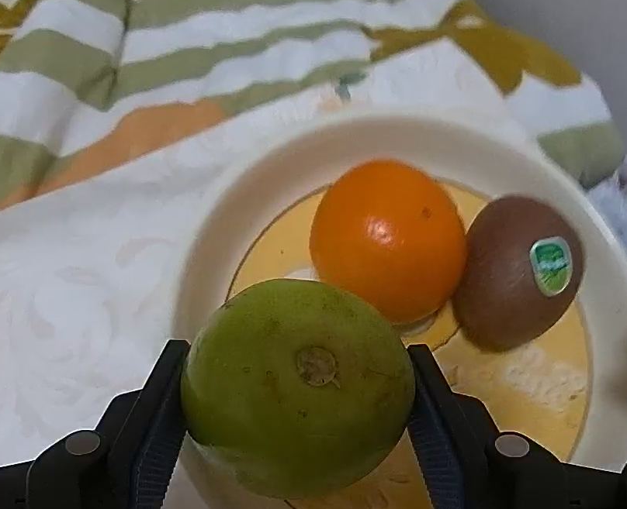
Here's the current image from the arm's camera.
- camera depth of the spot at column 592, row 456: 16 cm.
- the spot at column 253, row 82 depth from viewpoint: 43 cm.
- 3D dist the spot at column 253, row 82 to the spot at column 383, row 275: 34 cm.
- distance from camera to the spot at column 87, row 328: 17 cm.
